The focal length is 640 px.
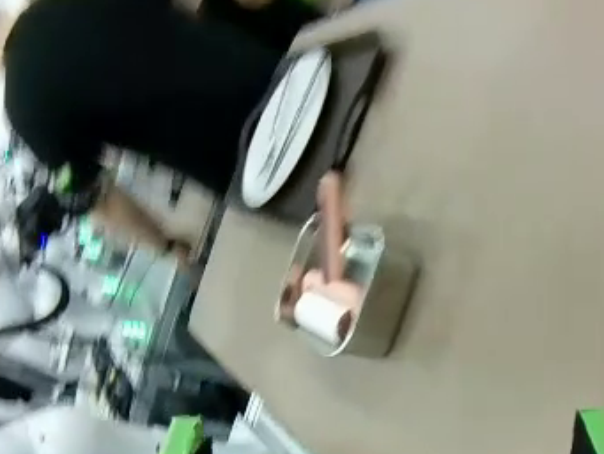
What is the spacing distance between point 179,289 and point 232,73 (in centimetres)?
86.1

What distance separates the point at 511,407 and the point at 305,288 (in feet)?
1.052

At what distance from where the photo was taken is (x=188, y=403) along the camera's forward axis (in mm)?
2164

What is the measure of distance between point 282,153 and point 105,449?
0.532 meters

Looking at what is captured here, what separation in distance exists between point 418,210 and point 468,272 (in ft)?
0.386

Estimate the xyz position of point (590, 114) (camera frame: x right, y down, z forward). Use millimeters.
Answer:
(229, -93, 473)

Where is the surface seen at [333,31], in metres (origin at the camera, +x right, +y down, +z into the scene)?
(0.048, -0.333, 1.058)

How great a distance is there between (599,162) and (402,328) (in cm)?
24.8

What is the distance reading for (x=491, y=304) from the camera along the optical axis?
1.659ft

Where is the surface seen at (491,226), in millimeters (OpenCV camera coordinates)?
(164, -1, 539)

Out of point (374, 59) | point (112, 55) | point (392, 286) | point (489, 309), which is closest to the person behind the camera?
point (489, 309)

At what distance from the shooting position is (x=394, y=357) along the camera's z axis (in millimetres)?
598

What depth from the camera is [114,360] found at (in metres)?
2.335

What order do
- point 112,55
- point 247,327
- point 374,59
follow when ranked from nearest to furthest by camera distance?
point 374,59 → point 247,327 → point 112,55

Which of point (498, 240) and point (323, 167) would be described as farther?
point (323, 167)

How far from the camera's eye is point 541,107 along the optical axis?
1.741ft

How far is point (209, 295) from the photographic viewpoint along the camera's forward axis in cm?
113.3

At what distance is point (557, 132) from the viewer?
1.646 feet

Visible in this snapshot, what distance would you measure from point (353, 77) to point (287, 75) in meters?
0.233

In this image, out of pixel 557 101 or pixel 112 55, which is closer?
pixel 557 101

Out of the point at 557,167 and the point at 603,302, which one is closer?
the point at 603,302

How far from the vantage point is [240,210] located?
1106 mm

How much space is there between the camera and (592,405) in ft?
1.255
